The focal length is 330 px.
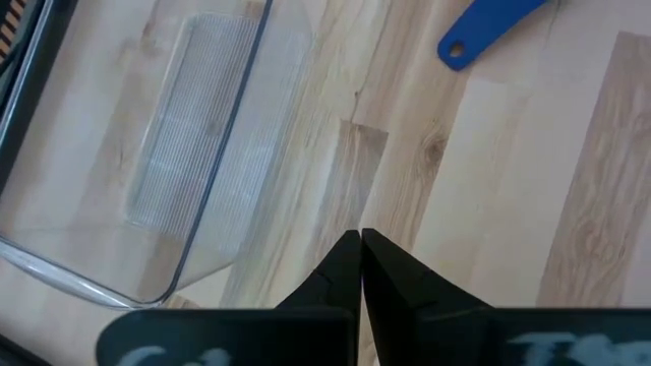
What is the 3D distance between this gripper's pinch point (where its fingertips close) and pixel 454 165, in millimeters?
162

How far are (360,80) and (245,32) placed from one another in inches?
4.64

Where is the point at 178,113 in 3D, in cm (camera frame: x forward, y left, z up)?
(30.1, 13.8, 6.7)

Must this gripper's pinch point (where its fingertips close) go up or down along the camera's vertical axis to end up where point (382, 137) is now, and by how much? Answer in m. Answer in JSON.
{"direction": "up", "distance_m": 0.057}

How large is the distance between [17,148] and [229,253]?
0.873ft

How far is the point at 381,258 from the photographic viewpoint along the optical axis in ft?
0.27

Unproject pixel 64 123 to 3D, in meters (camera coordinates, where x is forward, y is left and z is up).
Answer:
(0.330, 0.267, 0.064)

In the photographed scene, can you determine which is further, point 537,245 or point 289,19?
point 289,19

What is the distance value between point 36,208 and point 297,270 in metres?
0.28

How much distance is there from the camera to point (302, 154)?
0.27 metres

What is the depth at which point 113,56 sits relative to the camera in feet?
1.07

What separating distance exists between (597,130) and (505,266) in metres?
0.11

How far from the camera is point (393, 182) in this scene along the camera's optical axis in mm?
252

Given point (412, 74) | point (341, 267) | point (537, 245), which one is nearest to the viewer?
point (341, 267)

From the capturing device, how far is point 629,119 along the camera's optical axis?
0.729ft

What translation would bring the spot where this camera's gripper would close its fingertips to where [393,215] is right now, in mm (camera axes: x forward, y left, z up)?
(140, -39, -3)

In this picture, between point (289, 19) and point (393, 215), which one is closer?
point (393, 215)

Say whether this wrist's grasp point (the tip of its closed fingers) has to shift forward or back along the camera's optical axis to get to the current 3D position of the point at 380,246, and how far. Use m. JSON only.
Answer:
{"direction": "back", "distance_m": 0.019}

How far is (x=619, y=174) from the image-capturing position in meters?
0.22

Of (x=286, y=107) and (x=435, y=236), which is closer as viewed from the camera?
(x=435, y=236)

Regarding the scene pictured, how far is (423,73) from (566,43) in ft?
0.33

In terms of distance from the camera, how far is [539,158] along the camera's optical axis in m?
0.23

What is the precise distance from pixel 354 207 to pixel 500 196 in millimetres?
106

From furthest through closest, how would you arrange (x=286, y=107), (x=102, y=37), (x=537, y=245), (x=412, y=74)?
(x=102, y=37) → (x=286, y=107) → (x=412, y=74) → (x=537, y=245)

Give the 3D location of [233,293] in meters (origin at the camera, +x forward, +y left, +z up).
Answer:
(0.270, 0.078, -0.088)

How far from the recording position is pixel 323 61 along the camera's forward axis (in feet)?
0.91

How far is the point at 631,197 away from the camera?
21.7 centimetres
